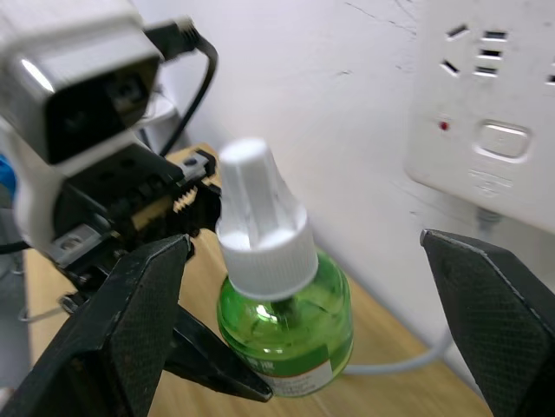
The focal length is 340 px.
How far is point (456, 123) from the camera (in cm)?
15.7
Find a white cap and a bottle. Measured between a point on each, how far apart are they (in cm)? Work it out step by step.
White cap: pixel (263, 229), depth ≈ 9.8 cm
Bottle: pixel (303, 326), depth ≈ 11.3 cm
Difference across the image ≈ 3.6 cm
Depth difference = 11.3 − 9.8 = 1.5 cm
Total distance = √(difference across the image² + depth difference²) = √(3.6² + 1.5²) = 3.9 cm
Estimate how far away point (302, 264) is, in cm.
10.5
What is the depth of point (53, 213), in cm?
13.2
